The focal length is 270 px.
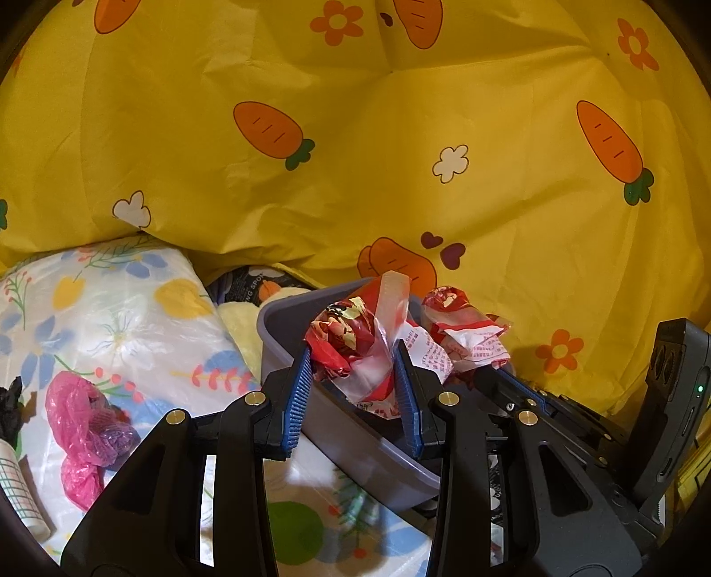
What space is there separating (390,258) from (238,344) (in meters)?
0.286

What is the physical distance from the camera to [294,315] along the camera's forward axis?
0.271m

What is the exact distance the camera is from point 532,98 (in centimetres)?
25.7

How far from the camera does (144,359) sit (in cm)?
20.1

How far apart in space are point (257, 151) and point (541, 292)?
504 mm

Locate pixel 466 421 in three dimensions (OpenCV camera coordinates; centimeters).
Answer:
(3.2, 3.8, 6.3)

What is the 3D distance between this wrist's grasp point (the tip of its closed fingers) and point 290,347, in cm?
17.9

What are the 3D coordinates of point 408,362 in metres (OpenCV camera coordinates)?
(0.021, 0.030, 0.098)

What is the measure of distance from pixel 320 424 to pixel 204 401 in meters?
0.110

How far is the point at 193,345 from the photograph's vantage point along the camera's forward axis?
0.795 feet

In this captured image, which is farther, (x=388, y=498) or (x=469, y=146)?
(x=469, y=146)

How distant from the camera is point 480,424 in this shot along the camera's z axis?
0.200ft

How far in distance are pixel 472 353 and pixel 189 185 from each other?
1.352 ft

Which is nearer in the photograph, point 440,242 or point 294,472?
point 294,472

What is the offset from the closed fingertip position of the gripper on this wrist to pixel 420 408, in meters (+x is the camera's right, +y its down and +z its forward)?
(0.021, 0.003, -0.058)

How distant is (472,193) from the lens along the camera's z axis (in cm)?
35.7

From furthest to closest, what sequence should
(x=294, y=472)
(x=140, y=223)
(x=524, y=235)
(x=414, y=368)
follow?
(x=524, y=235)
(x=140, y=223)
(x=294, y=472)
(x=414, y=368)

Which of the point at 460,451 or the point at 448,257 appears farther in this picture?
the point at 448,257

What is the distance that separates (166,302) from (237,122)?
0.285 metres

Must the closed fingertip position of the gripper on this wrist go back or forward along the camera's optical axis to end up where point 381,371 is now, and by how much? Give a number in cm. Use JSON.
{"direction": "back", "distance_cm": 1.9}

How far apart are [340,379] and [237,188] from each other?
40.2cm

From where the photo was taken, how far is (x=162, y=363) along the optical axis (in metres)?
0.209

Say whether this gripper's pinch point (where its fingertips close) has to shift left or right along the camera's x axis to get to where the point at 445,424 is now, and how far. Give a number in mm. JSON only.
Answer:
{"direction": "right", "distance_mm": 27}

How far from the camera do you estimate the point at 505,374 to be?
0.484 feet

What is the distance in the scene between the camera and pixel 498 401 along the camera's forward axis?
13.6cm

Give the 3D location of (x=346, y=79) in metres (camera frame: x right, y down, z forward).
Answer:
(-0.009, -0.348, 0.367)

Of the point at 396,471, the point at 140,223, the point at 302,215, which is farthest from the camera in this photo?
the point at 302,215
